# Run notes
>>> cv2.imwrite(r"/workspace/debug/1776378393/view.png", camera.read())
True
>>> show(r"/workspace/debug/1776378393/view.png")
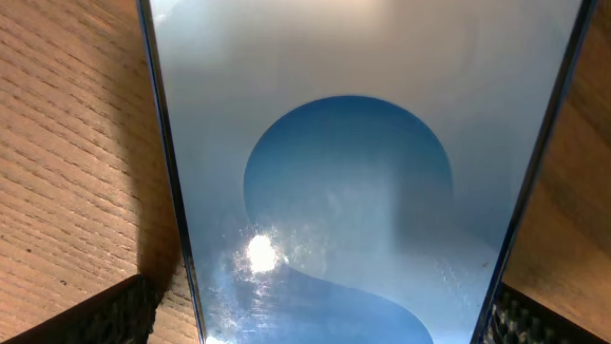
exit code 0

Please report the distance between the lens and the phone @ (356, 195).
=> Approximately 7.4 cm
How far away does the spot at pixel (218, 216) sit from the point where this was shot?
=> Approximately 8.0 cm
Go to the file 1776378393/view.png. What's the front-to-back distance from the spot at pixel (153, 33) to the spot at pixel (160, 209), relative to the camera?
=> Approximately 2.2 cm
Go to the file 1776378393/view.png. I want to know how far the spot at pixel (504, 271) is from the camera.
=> Approximately 9.2 cm
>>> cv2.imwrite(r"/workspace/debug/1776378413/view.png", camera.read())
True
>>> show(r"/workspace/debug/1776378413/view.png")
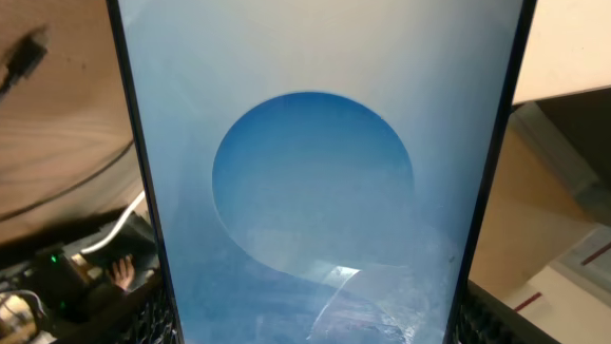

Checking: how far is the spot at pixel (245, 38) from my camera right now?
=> Approximately 6.5 cm
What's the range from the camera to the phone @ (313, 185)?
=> Approximately 7.6 cm
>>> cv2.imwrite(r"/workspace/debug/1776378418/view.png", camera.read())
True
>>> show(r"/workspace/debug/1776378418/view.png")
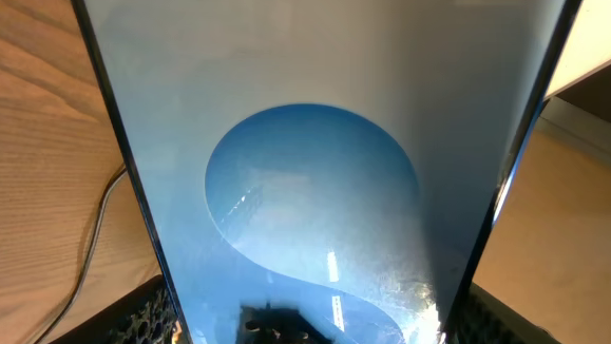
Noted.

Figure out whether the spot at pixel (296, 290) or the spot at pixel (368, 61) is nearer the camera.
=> The spot at pixel (368, 61)
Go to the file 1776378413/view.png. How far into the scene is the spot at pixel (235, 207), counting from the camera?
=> Approximately 7.9 cm
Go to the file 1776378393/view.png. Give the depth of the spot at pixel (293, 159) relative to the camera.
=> Approximately 7.2 cm
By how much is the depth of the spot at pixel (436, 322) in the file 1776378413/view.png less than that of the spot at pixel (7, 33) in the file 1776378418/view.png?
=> 9.7 cm
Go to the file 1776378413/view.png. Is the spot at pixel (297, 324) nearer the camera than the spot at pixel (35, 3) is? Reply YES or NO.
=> YES
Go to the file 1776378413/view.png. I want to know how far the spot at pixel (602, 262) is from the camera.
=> Approximately 236.3 cm
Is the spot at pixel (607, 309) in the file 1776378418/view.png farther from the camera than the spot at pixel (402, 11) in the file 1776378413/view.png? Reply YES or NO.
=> YES
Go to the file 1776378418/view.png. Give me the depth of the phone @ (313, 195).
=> Approximately 7.9 cm
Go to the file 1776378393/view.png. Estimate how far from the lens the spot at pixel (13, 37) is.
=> Approximately 7.1 cm
